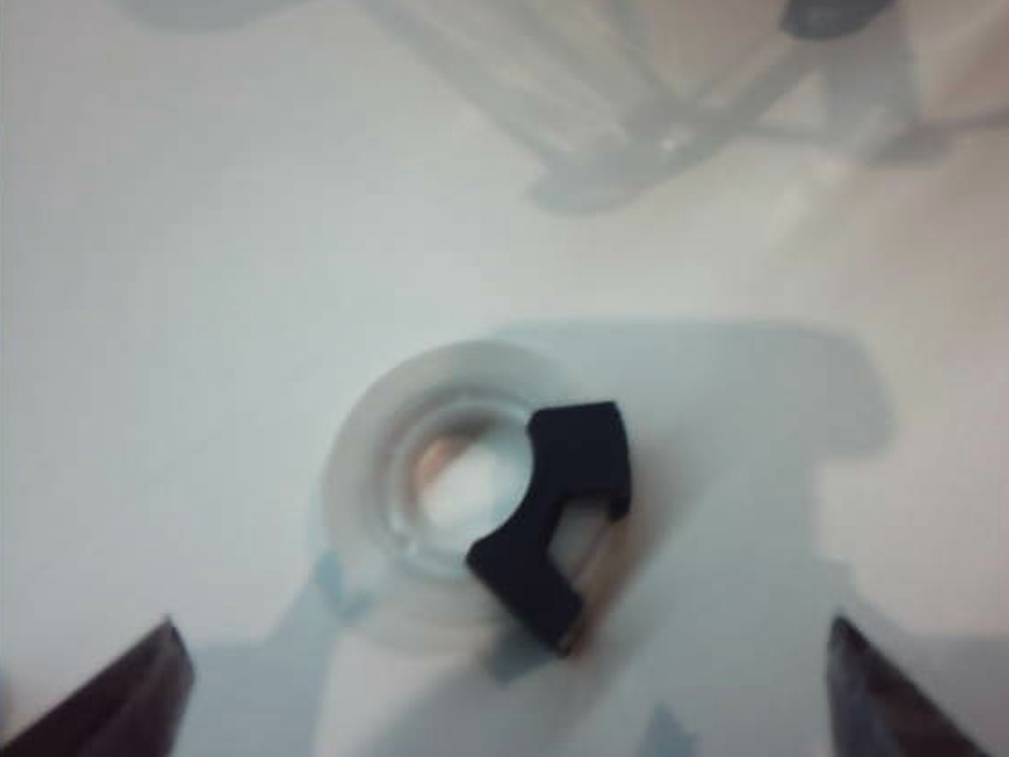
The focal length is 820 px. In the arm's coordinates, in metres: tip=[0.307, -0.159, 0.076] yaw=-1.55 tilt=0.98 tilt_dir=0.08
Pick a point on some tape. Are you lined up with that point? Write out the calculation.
Tape: pixel (463, 505)
Going straight down, the gripper lands at: (551, 681)
Offset right in the picture ≈ -0.016 m
Offset up in the picture ≈ 0.029 m
Picture right, in the arm's axes = (cos(yaw), sin(yaw)) = (cos(-1.55), sin(-1.55)) = (0.021, -1.000)
Picture up, in the arm's axes = (-sin(yaw), cos(yaw)) = (1.000, 0.021)
Move = offset right · picture right + offset up · picture up = -0.016 · (0.021, -1.000) + 0.029 · (1.000, 0.021) = (0.029, 0.017) m
Goal = tip + move = (0.307, -0.159) + (0.029, 0.017) = (0.336, -0.142) m
Length of the move = √(0.029² + 0.017²) = 0.034 m
Lined up (within 0.02 m)? 0.034 ≥ 0.02, so no
